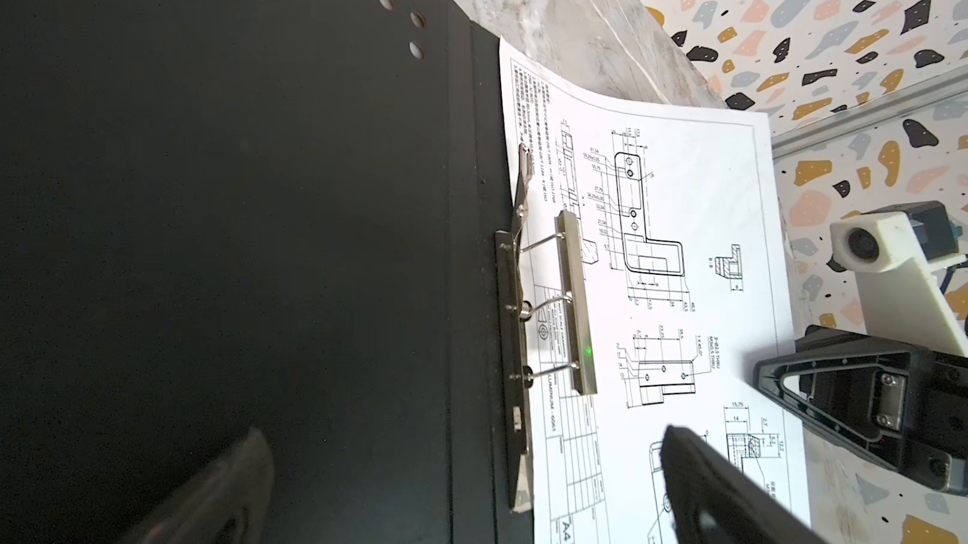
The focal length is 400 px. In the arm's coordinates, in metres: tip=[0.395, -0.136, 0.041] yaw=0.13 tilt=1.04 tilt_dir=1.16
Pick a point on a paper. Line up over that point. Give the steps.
Paper: pixel (660, 173)
Where the gripper would land: (386, 448)
Error right in the picture ≈ 0.207 m
Error up in the picture ≈ 0.151 m
Picture right, in the arm's axes = (cos(yaw), sin(yaw)) = (cos(0.13), sin(0.13)) = (0.992, 0.130)
Picture up, in the arm's axes = (-sin(yaw), cos(yaw)) = (-0.130, 0.992)
Move = error right × picture right + error up × picture up = 0.207 × (0.992, 0.130) + 0.151 × (-0.130, 0.992) = (0.186, 0.177) m
Goal = tip + move = (0.395, -0.136) + (0.186, 0.177) = (0.581, 0.041) m
Length of the move = √(0.186² + 0.177²) = 0.257 m
Lined up before the move (within 0.02 m)? 0.257 ≥ 0.02, so no
